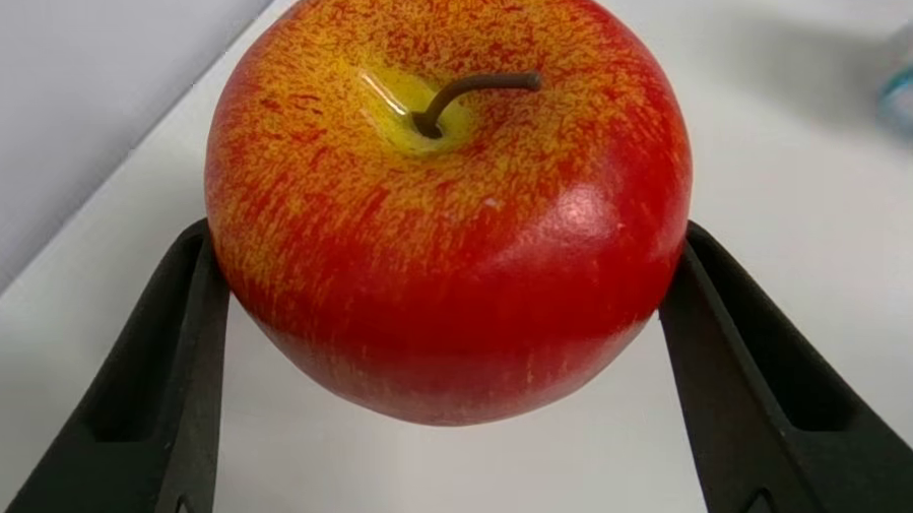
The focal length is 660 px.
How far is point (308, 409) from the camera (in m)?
0.220
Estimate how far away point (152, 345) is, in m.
0.092
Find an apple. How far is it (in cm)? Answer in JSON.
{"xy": [449, 215], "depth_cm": 8.5}
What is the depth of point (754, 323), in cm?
9.5
